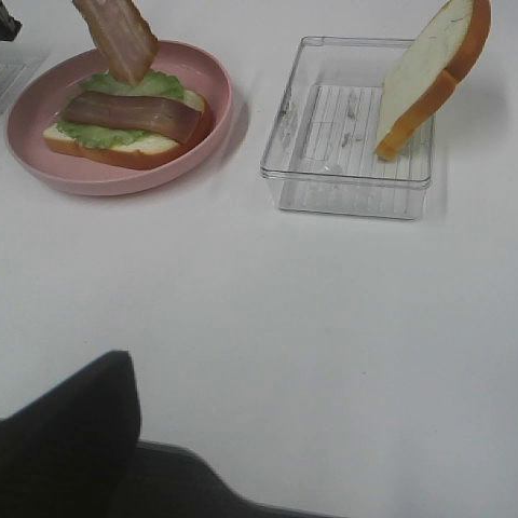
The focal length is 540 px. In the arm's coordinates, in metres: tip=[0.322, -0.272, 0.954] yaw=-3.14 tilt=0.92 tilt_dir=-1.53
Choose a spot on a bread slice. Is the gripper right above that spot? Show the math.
Bread slice: at (442, 54)
Spot straight below the gripper: (346, 499)
Offset right in the image ~ 0.080 m
Offset up in the image ~ 0.301 m
Image right, in the arm's axes = (cos(yaw), sin(yaw)) = (cos(-3.14), sin(-3.14)) = (-1.000, -0.002)
Image up, in the arm's axes = (-sin(yaw), cos(yaw)) = (0.002, -1.000)
Move = offset right * image right + offset up * image up = 0.080 * (-1.000, -0.002) + 0.301 * (0.002, -1.000) = (-0.079, -0.301) m
Goal = tip + move = (0.322, -0.272) + (-0.079, -0.301) = (0.243, -0.573) m
Length of the move = sqrt((-0.079)**2 + (-0.301)**2) = 0.311 m
Lined up (within 0.02 m)? 0.311 >= 0.02, so no
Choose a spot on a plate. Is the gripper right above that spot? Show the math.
Plate: at (76, 175)
Spot straight below the gripper: (346, 499)
Offset right in the image ~ -0.233 m
Offset up in the image ~ 0.264 m
Image right, in the arm's axes = (cos(yaw), sin(yaw)) = (cos(-3.14), sin(-3.14)) = (-1.000, -0.002)
Image up, in the arm's axes = (-sin(yaw), cos(yaw)) = (0.002, -1.000)
Move = offset right * image right + offset up * image up = -0.233 * (-1.000, -0.002) + 0.264 * (0.002, -1.000) = (0.234, -0.264) m
Goal = tip + move = (0.322, -0.272) + (0.234, -0.264) = (0.556, -0.536) m
Length of the move = sqrt(0.234**2 + (-0.264)**2) = 0.353 m
Lined up (within 0.02 m)? 0.353 >= 0.02, so no
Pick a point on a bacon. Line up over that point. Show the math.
Bacon: at (121, 32)
Spot straight below the gripper: (346, 499)
Offset right in the image ~ -0.167 m
Offset up in the image ~ 0.324 m
Image right, in the arm's axes = (cos(yaw), sin(yaw)) = (cos(-3.14), sin(-3.14)) = (-1.000, -0.002)
Image up, in the arm's axes = (-sin(yaw), cos(yaw)) = (0.002, -1.000)
Move = offset right * image right + offset up * image up = -0.167 * (-1.000, -0.002) + 0.324 * (0.002, -1.000) = (0.168, -0.324) m
Goal = tip + move = (0.322, -0.272) + (0.168, -0.324) = (0.490, -0.596) m
Length of the move = sqrt(0.168**2 + (-0.324)**2) = 0.365 m
Lined up before the move (within 0.02 m)? 0.365 >= 0.02, so no
